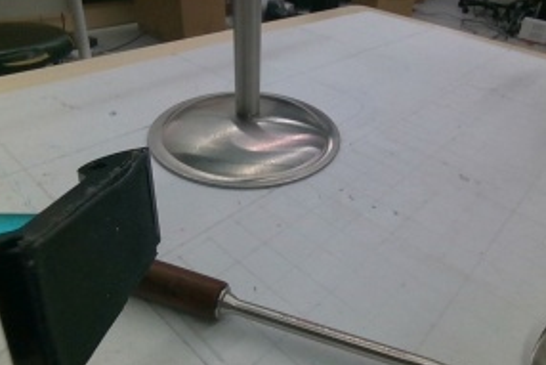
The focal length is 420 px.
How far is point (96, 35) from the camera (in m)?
2.454
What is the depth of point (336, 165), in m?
0.305
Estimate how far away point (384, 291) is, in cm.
21.0
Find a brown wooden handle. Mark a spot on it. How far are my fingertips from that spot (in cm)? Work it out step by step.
Where the fingertips would meet: at (348, 171), depth ≈ 11.4 cm
Brown wooden handle: at (186, 291), depth ≈ 18.2 cm
Ahead = object depth − fingertip depth = 18.2 − 11.4 = 6.8 cm
Right of the fingertips ≈ -6.5 cm
Down from the fingertips ≈ 5.7 cm
Distance = √(ahead² + right² + down²) = √(6.8² + (-6.5)² + 5.7²) = 11.0 cm
